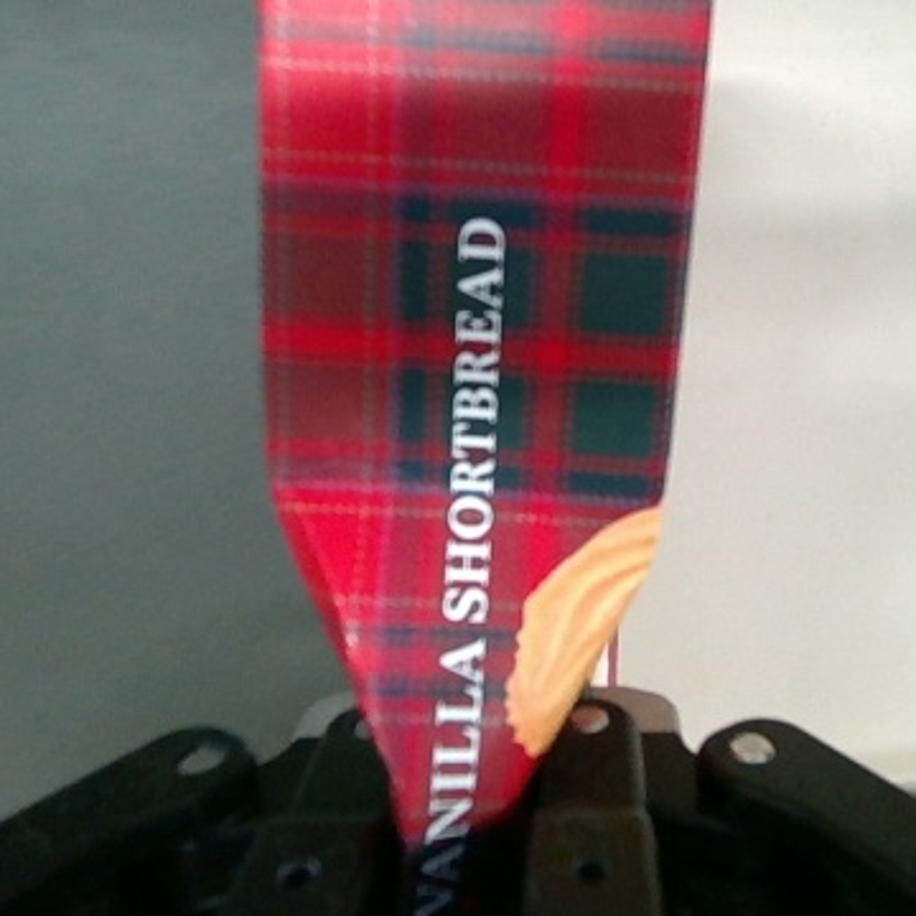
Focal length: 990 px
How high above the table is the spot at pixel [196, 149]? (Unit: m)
About 0.000 m

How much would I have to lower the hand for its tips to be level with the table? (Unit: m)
About 0.107 m

